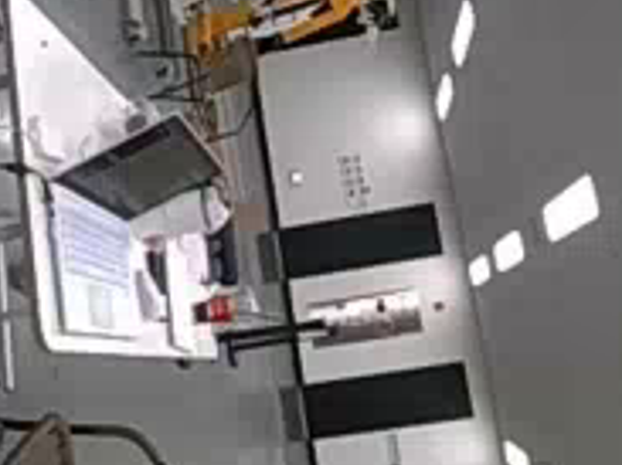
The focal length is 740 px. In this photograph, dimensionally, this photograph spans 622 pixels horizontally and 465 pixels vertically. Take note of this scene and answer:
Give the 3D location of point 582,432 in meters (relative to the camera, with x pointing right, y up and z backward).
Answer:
(2.141, -1.592, -6.000)

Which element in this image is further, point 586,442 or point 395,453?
point 395,453

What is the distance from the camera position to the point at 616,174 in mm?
4475

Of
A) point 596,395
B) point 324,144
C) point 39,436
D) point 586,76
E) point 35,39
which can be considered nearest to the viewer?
point 35,39

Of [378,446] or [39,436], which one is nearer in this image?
[39,436]

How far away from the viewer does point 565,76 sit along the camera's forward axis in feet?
16.516

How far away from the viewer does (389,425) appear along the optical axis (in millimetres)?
9135

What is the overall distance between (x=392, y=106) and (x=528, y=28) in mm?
2985

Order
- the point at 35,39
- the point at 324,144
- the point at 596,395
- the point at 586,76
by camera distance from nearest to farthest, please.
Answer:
the point at 35,39
the point at 586,76
the point at 596,395
the point at 324,144

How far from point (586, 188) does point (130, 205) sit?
4168mm

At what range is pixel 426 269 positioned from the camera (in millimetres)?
8801

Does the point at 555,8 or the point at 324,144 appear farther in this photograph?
the point at 324,144

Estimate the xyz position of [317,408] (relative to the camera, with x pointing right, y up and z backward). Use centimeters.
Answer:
(6.2, -215.1, -902.7)

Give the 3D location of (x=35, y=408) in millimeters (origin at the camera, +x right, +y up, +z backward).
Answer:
(-964, -618, -2518)

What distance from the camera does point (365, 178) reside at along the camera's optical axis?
8577 millimetres

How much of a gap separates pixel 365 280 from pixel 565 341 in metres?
3.046

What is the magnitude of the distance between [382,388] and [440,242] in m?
1.914

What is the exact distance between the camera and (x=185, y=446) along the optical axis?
447.0 cm

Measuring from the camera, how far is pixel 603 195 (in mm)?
4733

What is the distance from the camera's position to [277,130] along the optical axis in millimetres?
8440

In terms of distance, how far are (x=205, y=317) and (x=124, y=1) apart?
9.855 ft

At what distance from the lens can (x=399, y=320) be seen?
8903mm

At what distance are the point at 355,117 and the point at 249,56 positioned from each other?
3.751 meters
